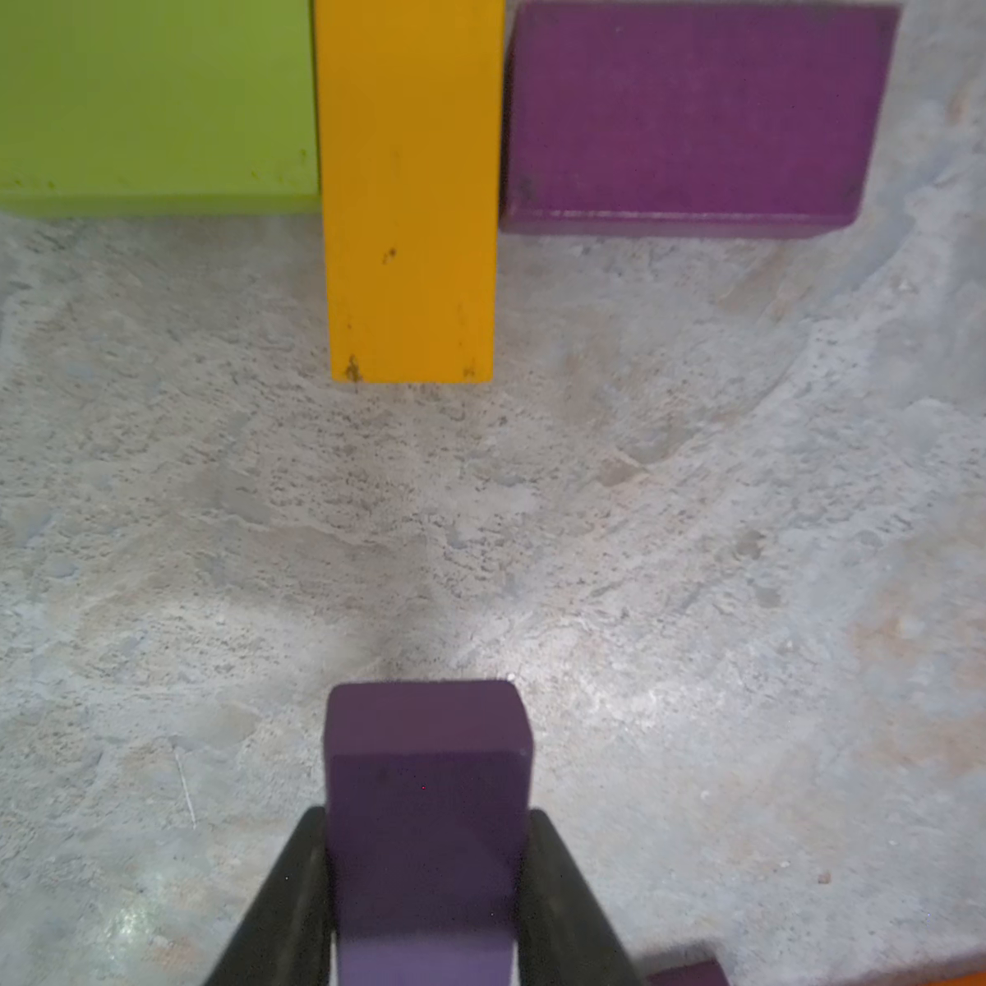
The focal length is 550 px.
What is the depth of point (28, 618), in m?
0.127
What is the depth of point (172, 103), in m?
0.087
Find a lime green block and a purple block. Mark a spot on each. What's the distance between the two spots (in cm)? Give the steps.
Lime green block: at (118, 108), depth ≈ 8.8 cm
Purple block: at (693, 117), depth ≈ 8.7 cm
Offset across the image ≈ 9.1 cm
Depth offset = 8.8 − 8.7 = 0.1 cm
Straight-line distance = √(offset across the image² + depth offset²) = √(9.1² + 0.1²) = 9.1 cm
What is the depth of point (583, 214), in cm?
9.1
